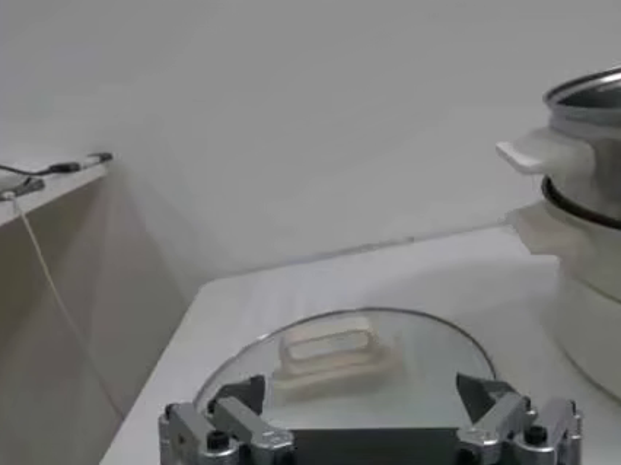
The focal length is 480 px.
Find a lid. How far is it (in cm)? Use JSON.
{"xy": [359, 368], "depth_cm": 42.0}
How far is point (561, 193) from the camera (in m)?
0.354
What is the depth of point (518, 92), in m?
0.661
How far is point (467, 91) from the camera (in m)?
0.660
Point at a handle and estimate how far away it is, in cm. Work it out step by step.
Location: (544, 153)
Edges: (499, 153), (594, 153)
Apparent size = 594 - 499 = 95 px
Physical size: about 6.7 cm
Distance from the camera = focal length * physical size / apparent size = 480 * 6.7 / 95 = 33.9 cm
